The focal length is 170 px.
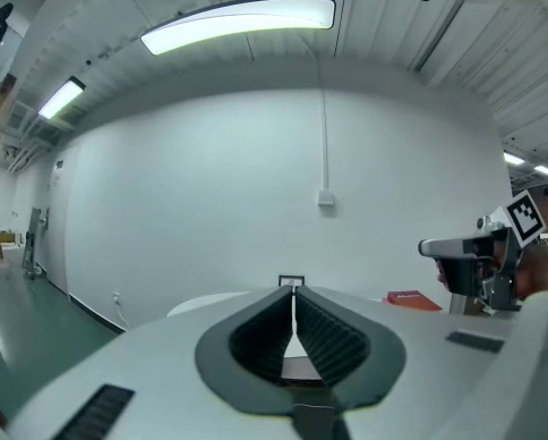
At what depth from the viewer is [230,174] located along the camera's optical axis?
110.5 centimetres

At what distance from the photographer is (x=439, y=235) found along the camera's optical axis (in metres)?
0.870

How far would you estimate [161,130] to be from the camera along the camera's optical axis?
122.6 centimetres

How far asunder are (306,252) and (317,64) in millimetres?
1480

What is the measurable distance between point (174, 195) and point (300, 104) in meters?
1.125

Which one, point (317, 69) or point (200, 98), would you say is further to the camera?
point (200, 98)

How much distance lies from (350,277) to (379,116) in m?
1.139

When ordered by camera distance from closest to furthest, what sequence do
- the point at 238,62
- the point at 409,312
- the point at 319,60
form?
the point at 409,312, the point at 319,60, the point at 238,62

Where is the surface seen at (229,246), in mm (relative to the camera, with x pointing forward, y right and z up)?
(1085, -287, -172)

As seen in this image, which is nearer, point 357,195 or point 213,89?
point 357,195

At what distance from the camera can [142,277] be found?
1191 mm

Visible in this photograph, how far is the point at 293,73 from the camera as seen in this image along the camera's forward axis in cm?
107.2

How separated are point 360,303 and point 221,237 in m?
1.086

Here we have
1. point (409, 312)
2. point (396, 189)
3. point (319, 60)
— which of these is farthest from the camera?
point (319, 60)

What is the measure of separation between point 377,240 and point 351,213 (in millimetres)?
240

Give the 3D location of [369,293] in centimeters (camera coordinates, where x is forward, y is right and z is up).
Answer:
(93.8, 58.6, -46.9)

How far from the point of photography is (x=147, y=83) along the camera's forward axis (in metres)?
1.319

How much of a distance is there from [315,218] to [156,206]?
116.6 centimetres

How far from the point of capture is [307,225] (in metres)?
1.017

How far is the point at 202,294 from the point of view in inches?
43.37

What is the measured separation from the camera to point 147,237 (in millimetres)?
1191

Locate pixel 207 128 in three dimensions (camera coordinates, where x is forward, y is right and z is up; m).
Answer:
(1.153, -0.513, 0.679)

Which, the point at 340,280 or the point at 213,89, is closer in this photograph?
the point at 340,280
